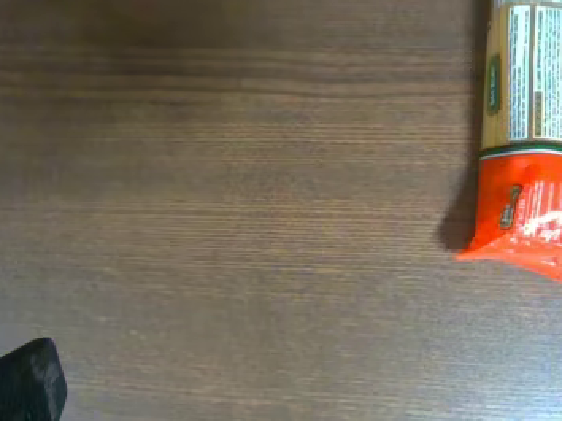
Operator: Holding the orange pack near (561, 186) still, which way must the gripper be shifted, left or right as the camera sees it, to end up at the orange pack near (561, 186)?
Robot: right
Operator: Assuming grippers parked at each side edge of the image and the closer one picks things up, will the left gripper pick up the orange pack near (561, 186)?
Robot: no
